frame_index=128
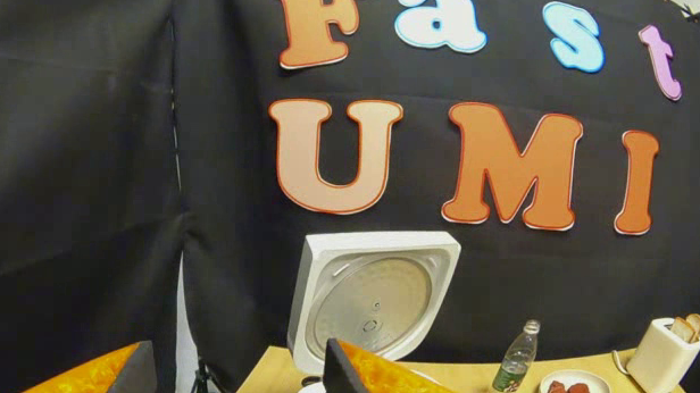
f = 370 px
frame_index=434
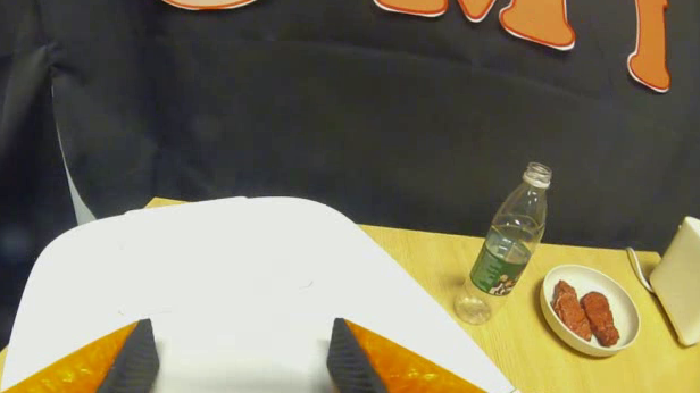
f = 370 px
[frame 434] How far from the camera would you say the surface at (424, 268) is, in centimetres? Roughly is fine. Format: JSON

{"answer_cm": 51}

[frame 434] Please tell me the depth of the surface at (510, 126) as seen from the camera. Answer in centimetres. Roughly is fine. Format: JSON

{"answer_cm": 57}

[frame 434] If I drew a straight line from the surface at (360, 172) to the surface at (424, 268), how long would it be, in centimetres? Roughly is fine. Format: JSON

{"answer_cm": 22}

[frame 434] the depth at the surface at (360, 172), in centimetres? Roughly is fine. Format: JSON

{"answer_cm": 62}

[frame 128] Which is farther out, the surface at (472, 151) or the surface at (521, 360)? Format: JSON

{"answer": "surface at (472, 151)"}

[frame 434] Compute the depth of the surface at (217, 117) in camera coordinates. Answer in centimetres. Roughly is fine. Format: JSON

{"answer_cm": 59}

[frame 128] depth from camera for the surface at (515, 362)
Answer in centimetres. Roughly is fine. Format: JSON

{"answer_cm": 56}

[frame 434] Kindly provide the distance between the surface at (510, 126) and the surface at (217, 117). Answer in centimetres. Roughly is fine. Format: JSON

{"answer_cm": 51}

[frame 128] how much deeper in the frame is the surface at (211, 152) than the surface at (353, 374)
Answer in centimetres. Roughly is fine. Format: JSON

{"answer_cm": 78}

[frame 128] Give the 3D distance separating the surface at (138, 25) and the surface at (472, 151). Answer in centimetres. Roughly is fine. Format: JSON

{"answer_cm": 88}

